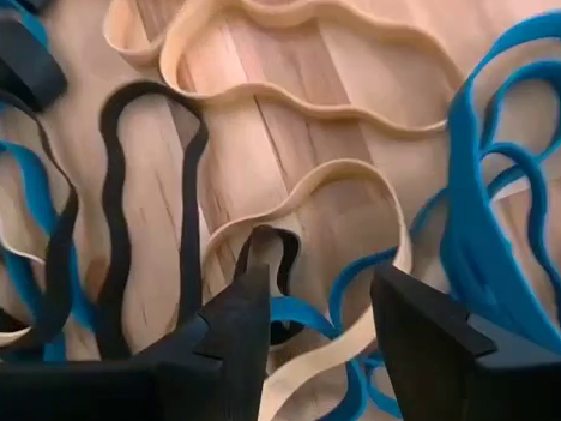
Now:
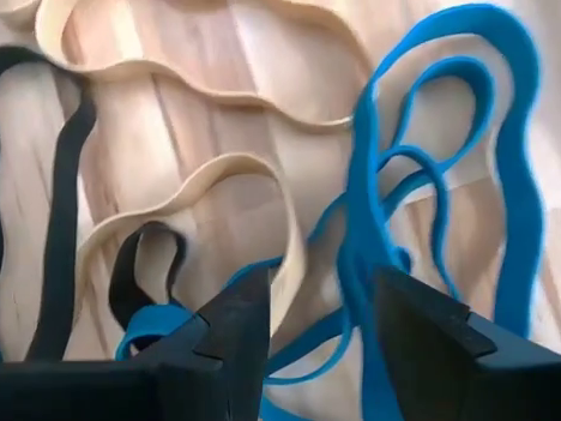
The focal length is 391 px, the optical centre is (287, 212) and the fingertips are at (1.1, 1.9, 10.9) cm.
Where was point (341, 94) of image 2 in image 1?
[429, 101]
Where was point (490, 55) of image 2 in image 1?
out of view
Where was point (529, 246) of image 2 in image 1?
out of view
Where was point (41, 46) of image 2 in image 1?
[164, 80]
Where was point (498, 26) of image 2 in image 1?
out of view
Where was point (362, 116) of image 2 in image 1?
[461, 118]
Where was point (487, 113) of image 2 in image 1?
out of view
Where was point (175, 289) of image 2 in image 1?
[291, 284]
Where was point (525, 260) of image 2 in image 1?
out of view
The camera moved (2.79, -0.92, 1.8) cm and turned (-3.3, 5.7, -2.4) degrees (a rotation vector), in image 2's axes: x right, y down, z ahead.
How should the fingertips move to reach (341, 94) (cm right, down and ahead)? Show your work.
In image 1: (429, 101)
Lens distortion: small
Without the rotation = (429, 101) rotated by (3.3, -5.7, 2.4) degrees = (393, 85)
Disparity in x = 393 - 341 = 52 px
Pixels from centre = 393 - 287 = 106 px
Depth = (focal length · move right - pixels from centre · move ahead) / disparity = (391 · 2.79 - 106 · 1.8) / 52 = (1090.89 - 190.8) / 52 = 900.09 / 52 = 17.3 cm
Right of the camera = (x - centre x) · depth / focal length = (341 - 287) · 17.3 / 391 = 2.4 cm
Down from the camera = (y - centre y) · depth / focal length = (94 - 212) · 17.3 / 391 = -5.2 cm
Offset = (right, down, depth) - fingertips = (2.4, -5.2, 17.3) - (1.1, 1.9, 10.9) = (1.3, -7.1, 6.4) cm
Between the fingers? no
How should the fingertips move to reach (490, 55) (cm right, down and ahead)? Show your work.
In image 1: out of view, so can't triangulate
Estimated depth ≈ 16.3 cm
Right of the camera = (x - centre x) · depth / focal length = (490 - 287) · 16.3 / 391 = 8.5 cm
Down from the camera = (y - centre y) · depth / focal length = (55 - 212) · 16.3 / 391 = -6.5 cm
Offset = (right, down, depth) - fingertips = (8.5, -6.5, 16.3) - (1.1, 1.9, 10.9) = (7.4, -8.4, 5.4) cm
Between the fingers? no
